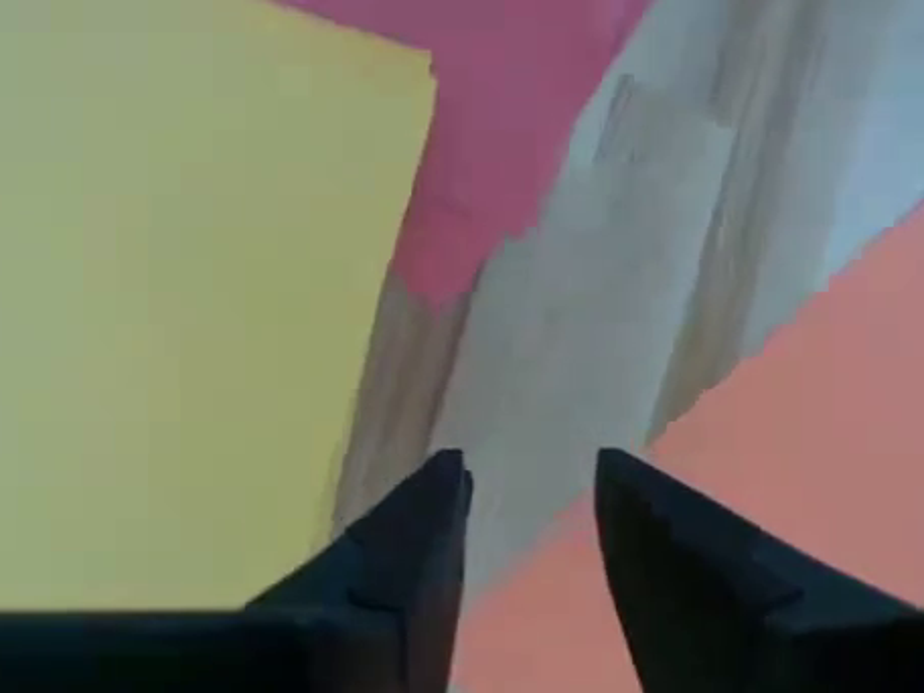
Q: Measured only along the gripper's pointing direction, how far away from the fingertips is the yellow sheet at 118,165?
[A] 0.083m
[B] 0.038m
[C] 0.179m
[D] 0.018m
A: [A]
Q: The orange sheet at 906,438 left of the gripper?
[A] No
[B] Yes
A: [A]
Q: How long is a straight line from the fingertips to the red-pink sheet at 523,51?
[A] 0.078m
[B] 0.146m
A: [B]
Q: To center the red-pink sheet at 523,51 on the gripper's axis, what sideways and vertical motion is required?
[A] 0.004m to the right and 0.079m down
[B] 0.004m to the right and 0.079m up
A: [B]
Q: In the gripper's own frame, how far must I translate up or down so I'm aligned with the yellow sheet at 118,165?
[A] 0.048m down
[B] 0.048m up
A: [B]
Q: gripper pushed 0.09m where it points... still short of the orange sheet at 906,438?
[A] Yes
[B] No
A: [A]
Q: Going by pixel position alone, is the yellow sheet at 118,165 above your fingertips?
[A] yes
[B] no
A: [A]
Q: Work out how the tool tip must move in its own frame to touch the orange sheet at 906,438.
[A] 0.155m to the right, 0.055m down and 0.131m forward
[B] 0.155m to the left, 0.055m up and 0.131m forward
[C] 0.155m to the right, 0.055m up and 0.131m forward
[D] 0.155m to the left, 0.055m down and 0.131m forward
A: [A]
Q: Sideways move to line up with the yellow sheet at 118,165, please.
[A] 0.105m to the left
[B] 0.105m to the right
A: [A]
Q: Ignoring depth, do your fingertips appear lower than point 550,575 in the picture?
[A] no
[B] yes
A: [A]
